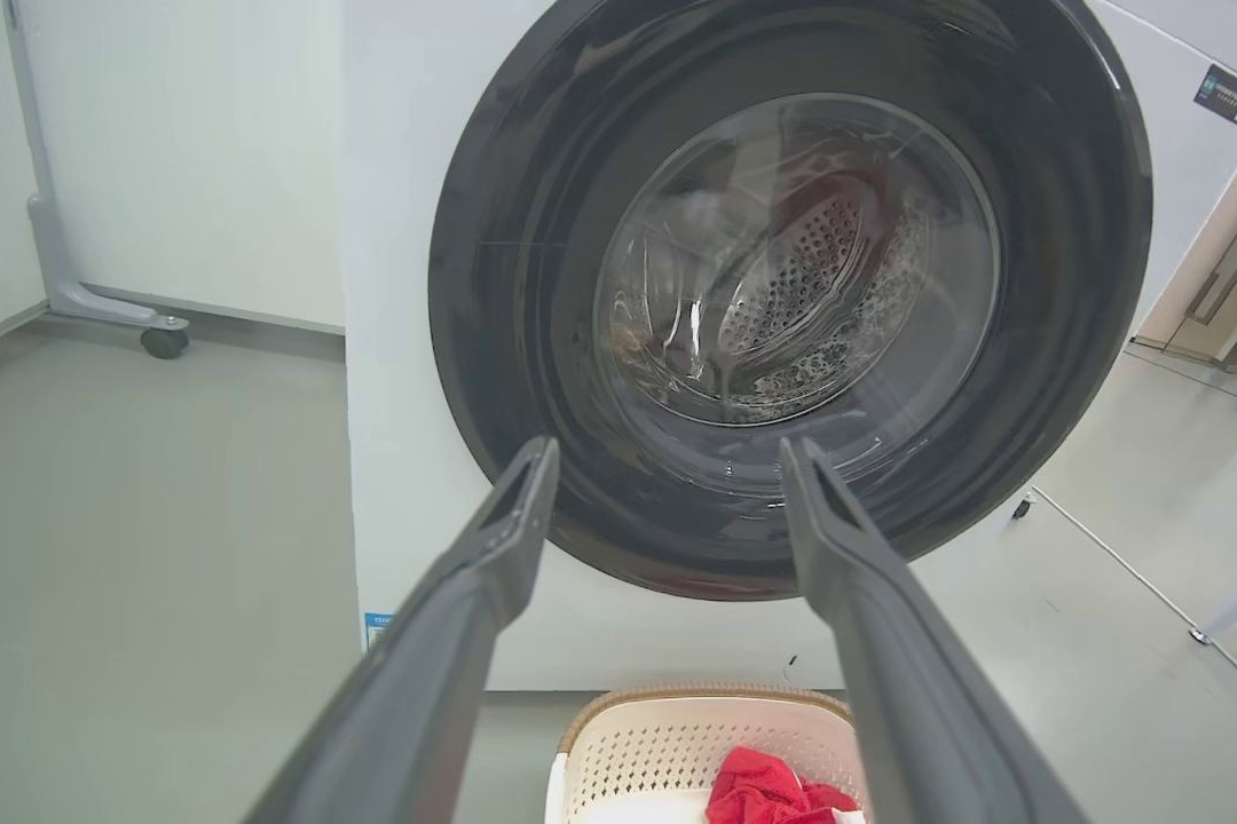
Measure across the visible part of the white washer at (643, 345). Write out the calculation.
Physical size ~ 57.0 cm
Opposite edges: (347, 345), (1118, 345)
Size in the image = 1118 - 347 = 771 px
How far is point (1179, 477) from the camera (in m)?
1.780
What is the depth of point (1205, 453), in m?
2.055
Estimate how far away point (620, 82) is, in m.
0.297
